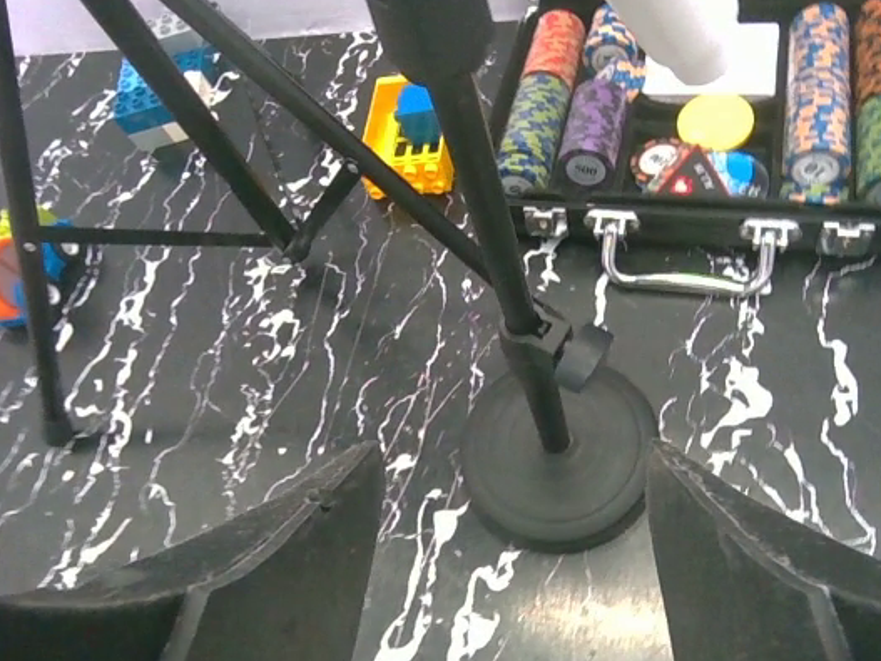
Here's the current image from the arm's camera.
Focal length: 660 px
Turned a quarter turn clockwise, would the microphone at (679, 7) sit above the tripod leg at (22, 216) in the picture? No
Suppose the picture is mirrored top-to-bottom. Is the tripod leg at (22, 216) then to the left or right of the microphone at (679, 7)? Left
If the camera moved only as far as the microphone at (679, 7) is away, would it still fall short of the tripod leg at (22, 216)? Yes
